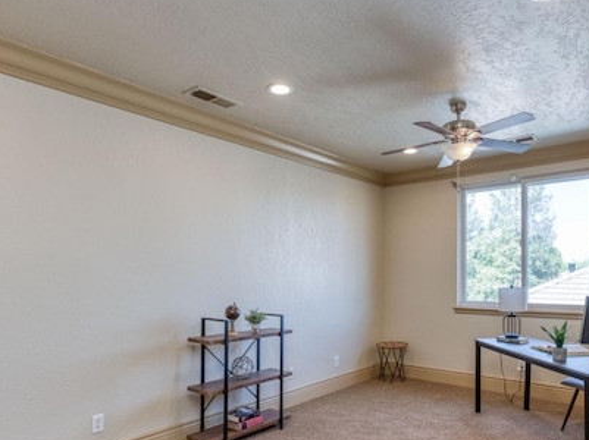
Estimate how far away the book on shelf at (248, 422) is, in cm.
360.6
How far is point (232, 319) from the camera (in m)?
3.582
